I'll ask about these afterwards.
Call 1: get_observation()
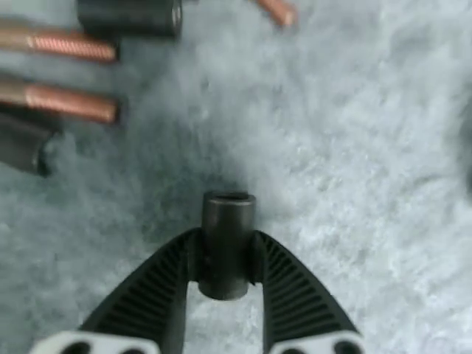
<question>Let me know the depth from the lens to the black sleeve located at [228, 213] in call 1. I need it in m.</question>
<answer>about 0.108 m</answer>
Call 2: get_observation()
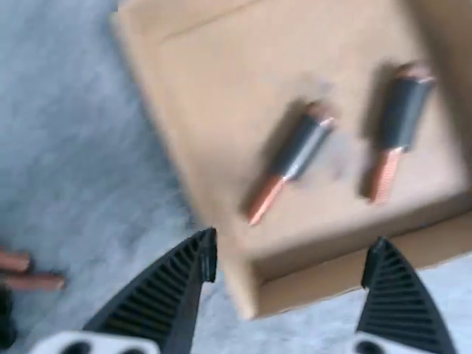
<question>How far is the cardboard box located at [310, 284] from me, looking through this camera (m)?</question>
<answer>about 0.158 m</answer>
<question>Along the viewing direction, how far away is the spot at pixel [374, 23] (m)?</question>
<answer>about 0.179 m</answer>
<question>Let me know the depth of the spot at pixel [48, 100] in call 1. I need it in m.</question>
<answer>about 0.116 m</answer>
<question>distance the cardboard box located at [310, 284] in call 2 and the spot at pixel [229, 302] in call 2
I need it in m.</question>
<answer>about 0.051 m</answer>
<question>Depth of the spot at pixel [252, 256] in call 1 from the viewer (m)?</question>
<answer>about 0.115 m</answer>
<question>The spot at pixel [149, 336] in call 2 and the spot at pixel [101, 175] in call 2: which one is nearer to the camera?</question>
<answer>the spot at pixel [149, 336] in call 2</answer>
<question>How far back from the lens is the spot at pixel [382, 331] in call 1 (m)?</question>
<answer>about 0.131 m</answer>
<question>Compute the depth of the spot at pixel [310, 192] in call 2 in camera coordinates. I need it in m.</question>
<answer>about 0.181 m</answer>
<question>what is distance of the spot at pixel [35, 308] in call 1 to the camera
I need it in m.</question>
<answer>about 0.121 m</answer>
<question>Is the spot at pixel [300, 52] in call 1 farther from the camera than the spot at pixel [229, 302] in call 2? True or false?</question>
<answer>false</answer>
